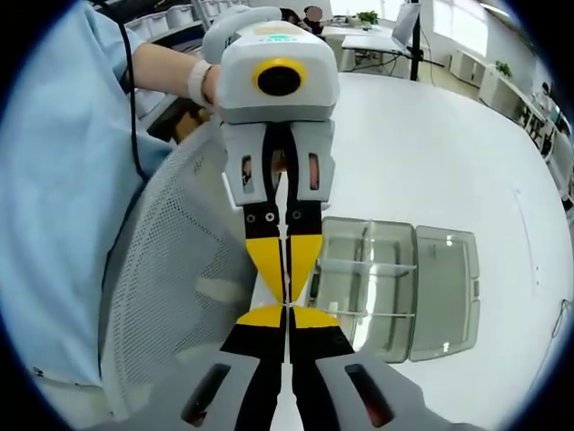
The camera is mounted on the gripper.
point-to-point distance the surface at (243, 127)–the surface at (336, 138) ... 28.0 centimeters
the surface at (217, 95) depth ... 9.5 centimeters
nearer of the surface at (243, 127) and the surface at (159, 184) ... the surface at (243, 127)
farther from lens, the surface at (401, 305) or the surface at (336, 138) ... the surface at (336, 138)
